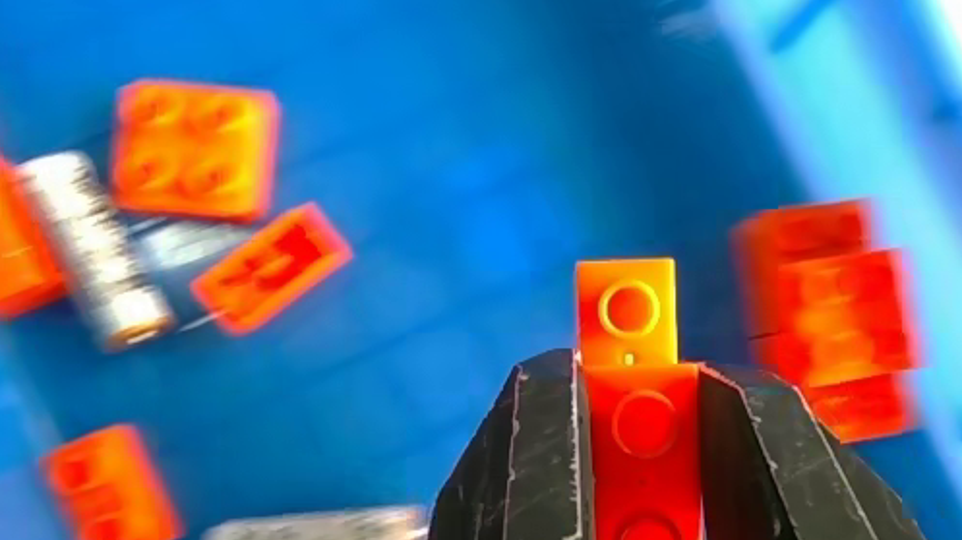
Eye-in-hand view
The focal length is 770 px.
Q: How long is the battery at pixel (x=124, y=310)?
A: 48 mm.
